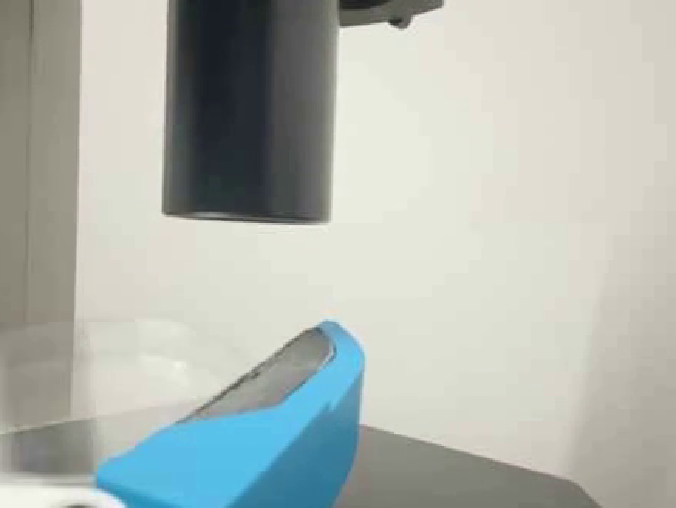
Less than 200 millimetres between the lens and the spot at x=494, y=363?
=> no
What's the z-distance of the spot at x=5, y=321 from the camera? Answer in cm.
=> 25.3 centimetres
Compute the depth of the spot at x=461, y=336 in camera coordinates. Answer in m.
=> 0.369 metres
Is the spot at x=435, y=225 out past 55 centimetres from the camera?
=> no
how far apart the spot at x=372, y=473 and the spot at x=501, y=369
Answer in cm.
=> 17.8 centimetres
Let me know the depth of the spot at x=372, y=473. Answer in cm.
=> 19.4 centimetres
